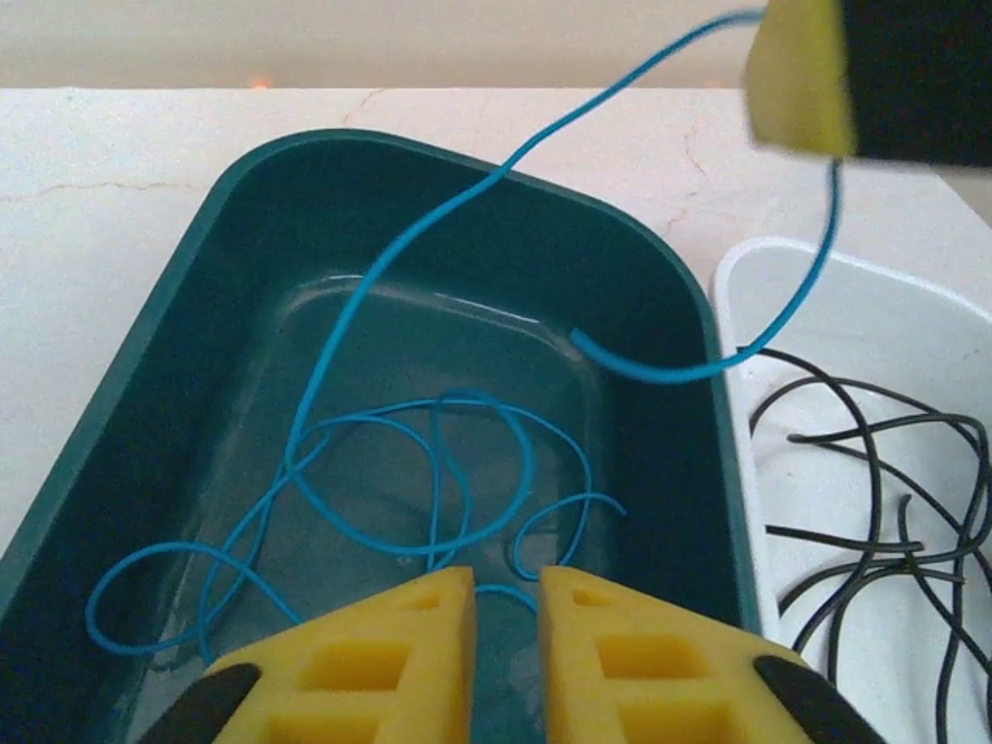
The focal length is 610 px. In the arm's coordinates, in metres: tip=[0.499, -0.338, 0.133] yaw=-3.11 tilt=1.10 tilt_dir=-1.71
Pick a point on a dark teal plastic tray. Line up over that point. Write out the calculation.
Dark teal plastic tray: at (174, 448)
Where the gripper would land: (393, 695)
Gap right in the image ≈ -0.071 m
Gap up in the image ≈ 0.055 m
Image right, in the arm's axes = (cos(yaw), sin(yaw)) = (cos(-3.11), sin(-3.11)) = (-1.000, -0.032)
Image up, in the arm's axes = (-sin(yaw), cos(yaw)) = (0.032, -1.000)
Move = gap right × image right + gap up × image up = -0.071 × (-1.000, -0.032) + 0.055 × (0.032, -1.000) = (0.073, -0.053) m
Goal = tip + move = (0.499, -0.338) + (0.073, -0.053) = (0.572, -0.391) m
Distance to move = √(0.073² + (-0.053)²) = 0.090 m
Lined up to begin with (within 0.02 m)? 0.090 ≥ 0.02, so no
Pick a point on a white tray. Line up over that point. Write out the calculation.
White tray: at (873, 324)
Where the gripper would land: (393, 695)
Gap right in the image ≈ 0.197 m
Gap up in the image ≈ 0.151 m
Image right, in the arm's axes = (cos(yaw), sin(yaw)) = (cos(-3.11), sin(-3.11)) = (-1.000, -0.032)
Image up, in the arm's axes = (-sin(yaw), cos(yaw)) = (0.032, -1.000)
Move = gap right × image right + gap up × image up = 0.197 × (-1.000, -0.032) + 0.151 × (0.032, -1.000) = (-0.192, -0.157) m
Goal = tip + move = (0.499, -0.338) + (-0.192, -0.157) = (0.307, -0.495) m
Distance to move = √((-0.192)² + (-0.157)²) = 0.248 m
Lined up to begin with (within 0.02 m)? 0.248 ≥ 0.02, so no
